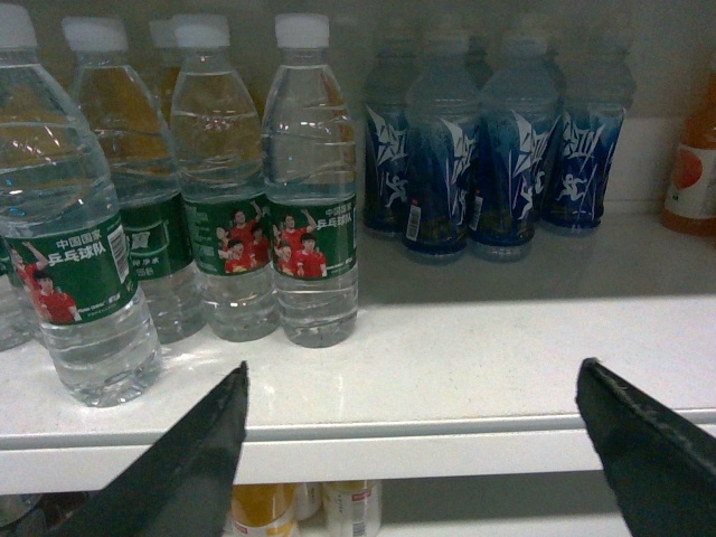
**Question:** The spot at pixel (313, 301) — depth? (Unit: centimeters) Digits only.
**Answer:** 32.2

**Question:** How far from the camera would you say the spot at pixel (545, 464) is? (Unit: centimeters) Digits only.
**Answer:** 28.1

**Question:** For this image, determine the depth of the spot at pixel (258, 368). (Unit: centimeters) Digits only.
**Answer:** 32.4

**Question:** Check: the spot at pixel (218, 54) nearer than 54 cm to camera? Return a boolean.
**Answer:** True

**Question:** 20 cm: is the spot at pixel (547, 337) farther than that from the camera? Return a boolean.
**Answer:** True

